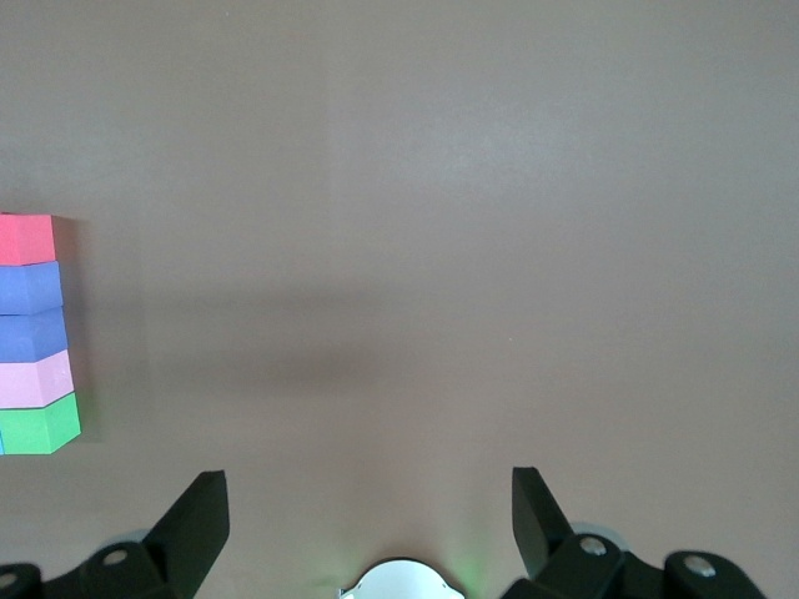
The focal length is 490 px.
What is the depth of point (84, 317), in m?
0.645
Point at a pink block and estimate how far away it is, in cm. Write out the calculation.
Position in the image: (29, 383)
Opposite edges: (30, 364), (39, 406)
Size in pixels = sqrt((39 - 30)^2 + (406 - 364)^2) = 43 px
True size ≈ 5.6 cm
Depth = focal length * true size / size in pixels = 490 * 5.6 / 43 = 63.8 cm
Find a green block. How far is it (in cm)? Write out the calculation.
Position in the image: (34, 429)
Opposite edges: (35, 409), (46, 454)
Size in pixels = sqrt((46 - 35)^2 + (454 - 409)^2) = 46 px
True size ≈ 6.1 cm
Depth = focal length * true size / size in pixels = 490 * 6.1 / 46 = 65.0 cm
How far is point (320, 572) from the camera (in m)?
0.720
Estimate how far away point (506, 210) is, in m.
0.620
